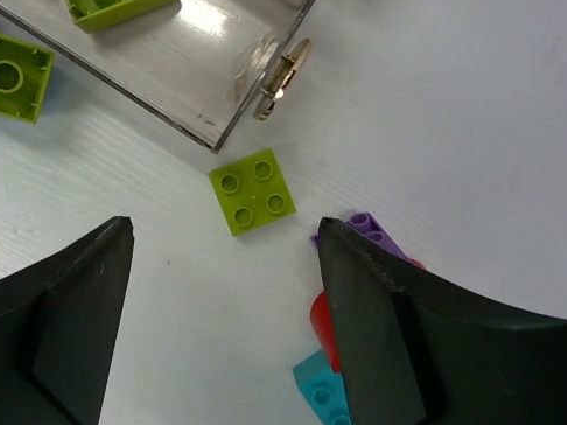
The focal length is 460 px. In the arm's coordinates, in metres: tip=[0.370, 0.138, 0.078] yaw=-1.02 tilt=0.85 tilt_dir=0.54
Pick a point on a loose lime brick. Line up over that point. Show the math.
Loose lime brick: at (253, 193)
Spot straight below the gripper: (224, 208)
Gap right in the image ≈ 0.012 m
Gap up in the image ≈ 0.007 m
Image right, in the arm's axes = (cos(yaw), sin(yaw)) = (cos(-1.02), sin(-1.02)) = (0.523, -0.852)
Image up, in the arm's axes = (-sin(yaw), cos(yaw)) = (0.852, 0.523)
Move = gap right · image right + gap up · image up = 0.012 · (0.523, -0.852) + 0.007 · (0.852, 0.523) = (0.012, -0.007) m
New position = tip + move = (0.370, 0.138) + (0.012, -0.007) = (0.382, 0.131) m
Distance to move = √(0.012² + (-0.007)²) = 0.014 m
Lined up before the move (within 0.02 m)? 0.014 < 0.02, so yes
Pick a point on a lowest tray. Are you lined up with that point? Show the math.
Lowest tray: at (205, 60)
Spot straight below the gripper: (224, 208)
Gap right in the image ≈ -0.010 m
Gap up in the image ≈ 0.070 m
Image right, in the arm's axes = (cos(yaw), sin(yaw)) = (cos(-1.02), sin(-1.02)) = (0.523, -0.852)
Image up, in the arm's axes = (-sin(yaw), cos(yaw)) = (0.852, 0.523)
Move = gap right · image right + gap up · image up = -0.010 · (0.523, -0.852) + 0.070 · (0.852, 0.523) = (0.054, 0.045) m
New position = tip + move = (0.370, 0.138) + (0.054, 0.045) = (0.424, 0.183) m
Distance to move = √(0.054² + 0.045²) = 0.070 m
Lined up (within 0.02 m)? 0.070 ≥ 0.02, so no
